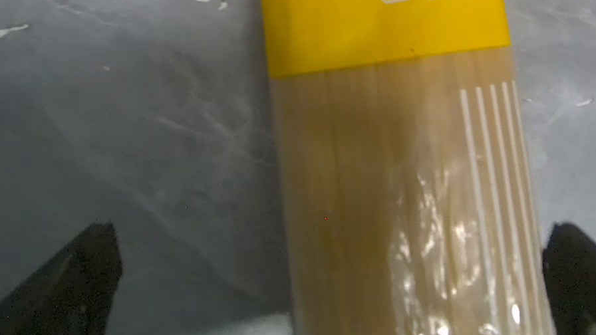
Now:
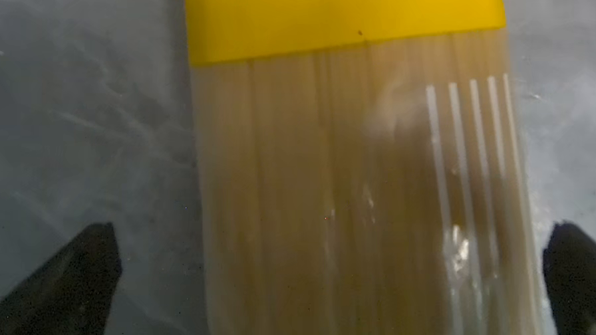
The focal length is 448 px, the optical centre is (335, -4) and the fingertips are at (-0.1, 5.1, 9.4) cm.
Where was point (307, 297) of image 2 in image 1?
[375, 264]
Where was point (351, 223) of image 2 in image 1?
[407, 199]
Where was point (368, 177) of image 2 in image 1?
[419, 161]
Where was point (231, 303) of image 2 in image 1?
[314, 264]
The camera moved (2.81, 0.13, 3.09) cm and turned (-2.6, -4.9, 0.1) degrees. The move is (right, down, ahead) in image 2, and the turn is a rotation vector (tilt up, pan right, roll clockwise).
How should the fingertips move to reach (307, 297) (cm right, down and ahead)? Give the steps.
Match in image 1: (375, 264)
Lens distortion: small
With the camera's turn undone = (375, 264) rotated by (2.6, 4.9, -0.1) degrees = (413, 240)
Disparity in x = 413 - 307 = 106 px
Pixels from centre = 413 - 335 = 78 px
Depth = (focal length * move right - pixels from centre * move ahead) / disparity = (448 * 2.81 - 78 * 3.09) / 106 = (1258.88 - 241.02) / 106 = 1017.86 / 106 = 9.6 cm
Right of the camera ≈ -0.6 cm
Down from the camera ≈ 6.1 cm
From the fingertips = (right, down, depth) - fingertips = (-0.6, 6.1, 9.6) - (-0.1, 5.1, 9.4) = (-0.5, 1.0, 0.2) cm
If I closed now, would that point be between the fingertips? yes
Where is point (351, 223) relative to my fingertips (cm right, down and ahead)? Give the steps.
Match in image 1: (407, 199)
Lens distortion: small
With the camera's turn undone = (407, 199) rotated by (2.6, 4.9, -0.1) degrees = (445, 178)
Disparity in x = 445 - 351 = 94 px
Pixels from centre = 445 - 335 = 110 px
Depth = (focal length * move right - pixels from centre * move ahead) / disparity = (448 * 2.81 - 110 * 3.09) / 94 = (1258.88 - 339.9) / 94 = 918.98 / 94 = 9.8 cm
Right of the camera ≈ 0.3 cm
Down from the camera ≈ 4.7 cm
From the fingertips = (right, down, depth) - fingertips = (0.3, 4.7, 9.8) - (-0.1, 5.1, 9.4) = (0.4, -0.4, 0.4) cm
If I closed now, would that point be between the fingertips? maybe
